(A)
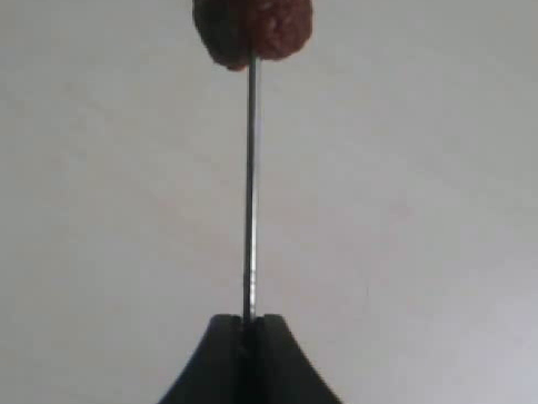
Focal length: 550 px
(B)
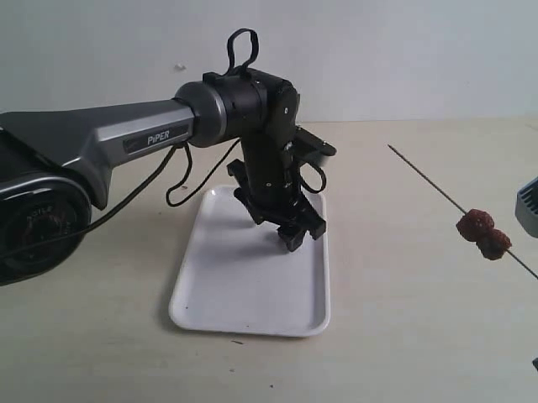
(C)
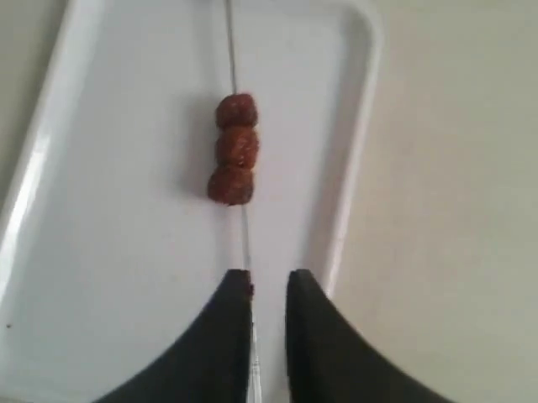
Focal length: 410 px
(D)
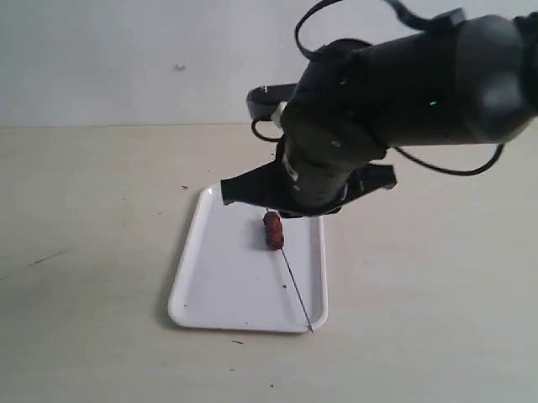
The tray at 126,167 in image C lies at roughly 26.0 cm from the camera.
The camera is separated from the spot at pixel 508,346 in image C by 24.3 cm.
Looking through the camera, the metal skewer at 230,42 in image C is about 27.3 cm away.
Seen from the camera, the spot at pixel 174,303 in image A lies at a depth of 27.6 cm.
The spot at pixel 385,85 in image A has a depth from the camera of 31.5 cm.
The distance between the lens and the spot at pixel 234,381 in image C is 7.2 cm.
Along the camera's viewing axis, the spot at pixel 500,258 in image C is 25.0 cm out.
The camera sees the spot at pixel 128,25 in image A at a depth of 27.5 cm.
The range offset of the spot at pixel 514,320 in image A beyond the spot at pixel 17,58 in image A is 7.3 cm.
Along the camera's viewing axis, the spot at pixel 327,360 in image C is 7.3 cm out.
